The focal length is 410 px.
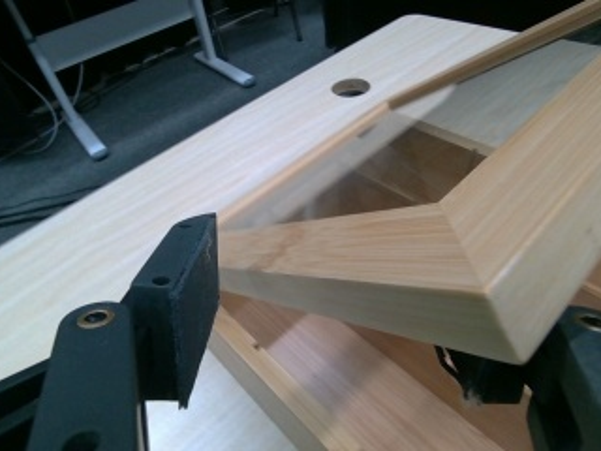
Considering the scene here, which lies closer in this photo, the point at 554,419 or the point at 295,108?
the point at 554,419

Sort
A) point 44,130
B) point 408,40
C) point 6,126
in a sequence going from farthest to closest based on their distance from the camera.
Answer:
point 44,130 → point 6,126 → point 408,40

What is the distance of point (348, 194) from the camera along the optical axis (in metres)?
0.29

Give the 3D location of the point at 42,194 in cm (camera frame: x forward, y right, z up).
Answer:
(151.4, -99.3, 11.9)

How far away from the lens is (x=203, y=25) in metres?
2.02

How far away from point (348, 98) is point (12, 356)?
0.44 meters

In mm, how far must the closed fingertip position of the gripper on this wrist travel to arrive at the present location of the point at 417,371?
182

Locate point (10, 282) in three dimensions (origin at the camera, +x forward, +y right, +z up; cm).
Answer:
(35.8, -26.6, -5.2)

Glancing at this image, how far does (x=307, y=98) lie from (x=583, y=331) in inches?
19.69

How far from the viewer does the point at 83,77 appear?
2057mm

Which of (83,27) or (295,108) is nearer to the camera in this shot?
(295,108)

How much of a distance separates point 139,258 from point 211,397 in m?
0.15

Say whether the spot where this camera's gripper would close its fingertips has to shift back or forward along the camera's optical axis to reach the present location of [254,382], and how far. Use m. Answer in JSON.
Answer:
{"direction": "forward", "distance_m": 0.126}

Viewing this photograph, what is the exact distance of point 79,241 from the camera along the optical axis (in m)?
0.39

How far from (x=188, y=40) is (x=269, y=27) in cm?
49.6

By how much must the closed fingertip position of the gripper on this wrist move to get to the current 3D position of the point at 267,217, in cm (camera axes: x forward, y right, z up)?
(15.7, -2.6, 1.3)

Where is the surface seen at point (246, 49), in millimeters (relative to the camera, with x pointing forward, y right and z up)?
(2266, -302, 983)

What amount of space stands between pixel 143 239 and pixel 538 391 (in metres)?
0.36

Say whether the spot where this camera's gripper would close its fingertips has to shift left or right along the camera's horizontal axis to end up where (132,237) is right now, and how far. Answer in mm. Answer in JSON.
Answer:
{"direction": "left", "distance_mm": 166}

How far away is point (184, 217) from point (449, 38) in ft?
1.56

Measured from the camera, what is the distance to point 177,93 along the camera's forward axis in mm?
1987

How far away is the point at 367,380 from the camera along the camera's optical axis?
263mm

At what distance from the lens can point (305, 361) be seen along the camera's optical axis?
27.5 cm

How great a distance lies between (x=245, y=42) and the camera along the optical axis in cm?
234.2

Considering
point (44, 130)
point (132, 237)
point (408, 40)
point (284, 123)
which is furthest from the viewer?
point (44, 130)

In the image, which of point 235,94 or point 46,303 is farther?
point 235,94

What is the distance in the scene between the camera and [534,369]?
0.07m
